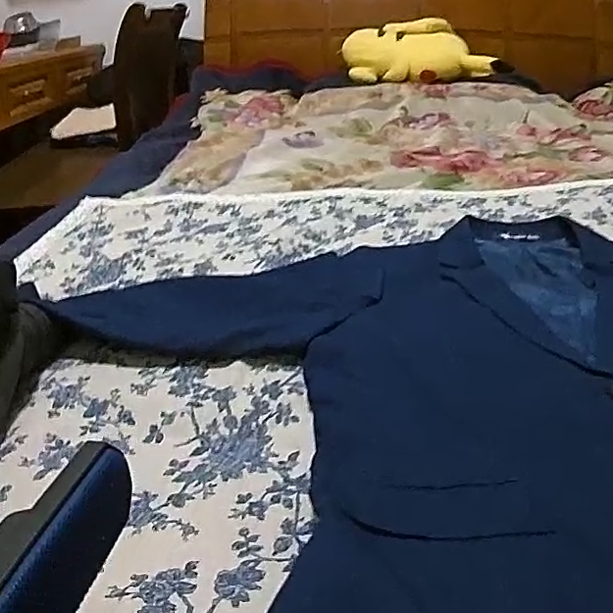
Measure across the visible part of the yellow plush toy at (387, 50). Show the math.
Real size ≈ 39.6 cm
Edge pixels: (339, 52), (471, 49)
Apparent size = √((471 - 339)² + (52 - 49)²) = 132 px
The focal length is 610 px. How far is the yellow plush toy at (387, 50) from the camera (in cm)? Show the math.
Distance = focal length · real size / apparent size = 610 · 39.6 / 132 = 183.0 cm
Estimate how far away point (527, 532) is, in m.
0.308
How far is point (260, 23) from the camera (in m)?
1.843
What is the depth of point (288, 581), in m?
0.261
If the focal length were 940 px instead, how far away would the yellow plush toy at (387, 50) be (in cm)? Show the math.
Distance = focal length · real size / apparent size = 940 · 39.6 / 132 = 282.0 cm
